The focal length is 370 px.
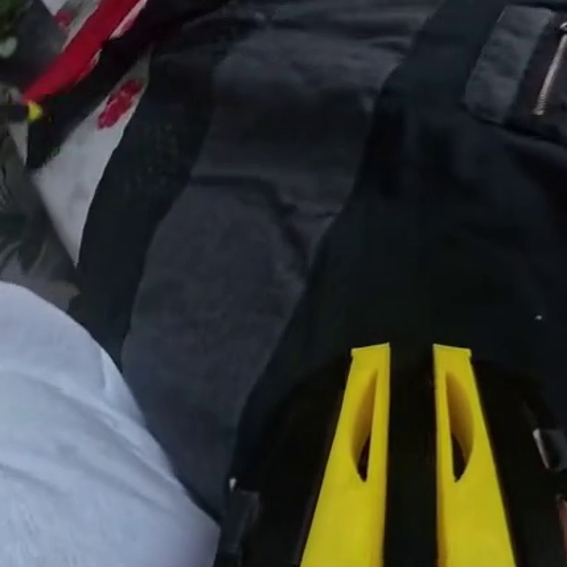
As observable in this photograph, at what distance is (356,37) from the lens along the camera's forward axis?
21.8 centimetres

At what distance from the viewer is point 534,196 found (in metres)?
0.148

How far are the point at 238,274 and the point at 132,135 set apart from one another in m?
0.206

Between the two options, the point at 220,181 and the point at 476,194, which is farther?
the point at 220,181

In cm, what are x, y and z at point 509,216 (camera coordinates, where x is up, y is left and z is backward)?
(3.6, -10.3, -15.3)

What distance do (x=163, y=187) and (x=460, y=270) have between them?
220 millimetres

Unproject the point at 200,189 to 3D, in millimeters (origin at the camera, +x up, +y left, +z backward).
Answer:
(64, 58, -256)

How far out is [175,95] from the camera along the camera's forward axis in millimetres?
304

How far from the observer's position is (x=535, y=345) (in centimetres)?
13.5

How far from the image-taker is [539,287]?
14.0cm

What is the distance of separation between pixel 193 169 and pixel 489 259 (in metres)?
0.206

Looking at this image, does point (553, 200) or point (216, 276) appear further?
point (216, 276)

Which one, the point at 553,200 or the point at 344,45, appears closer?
the point at 553,200

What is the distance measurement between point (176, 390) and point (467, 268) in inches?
6.94

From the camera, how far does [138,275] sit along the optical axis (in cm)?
27.0

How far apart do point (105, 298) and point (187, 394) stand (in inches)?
5.04

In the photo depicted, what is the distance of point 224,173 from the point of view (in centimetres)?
24.9

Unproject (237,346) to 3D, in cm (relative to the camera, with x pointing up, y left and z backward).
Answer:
(-3.4, 2.6, -20.4)

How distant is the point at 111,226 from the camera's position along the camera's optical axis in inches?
12.03

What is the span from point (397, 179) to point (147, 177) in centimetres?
20.1

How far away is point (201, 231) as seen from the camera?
9.59 inches
